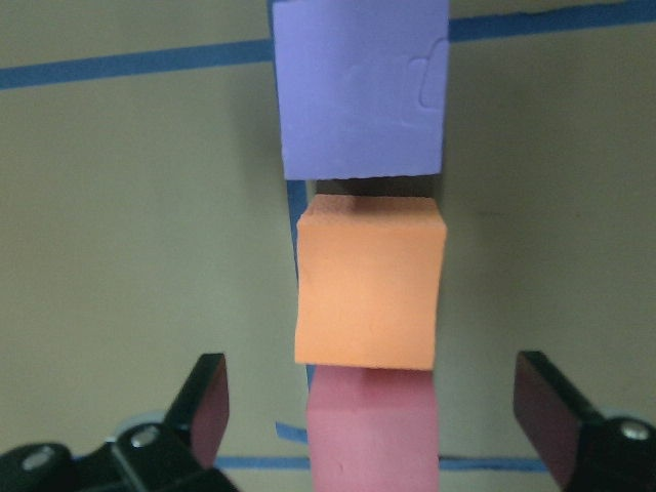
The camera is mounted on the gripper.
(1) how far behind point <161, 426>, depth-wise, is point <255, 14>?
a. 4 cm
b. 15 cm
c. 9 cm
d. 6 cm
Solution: c
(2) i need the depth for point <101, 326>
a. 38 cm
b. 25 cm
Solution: b
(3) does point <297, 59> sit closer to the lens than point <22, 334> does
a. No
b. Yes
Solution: b
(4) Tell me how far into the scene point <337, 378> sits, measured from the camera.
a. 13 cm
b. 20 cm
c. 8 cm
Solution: b
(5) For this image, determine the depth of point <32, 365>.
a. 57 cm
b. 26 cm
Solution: b
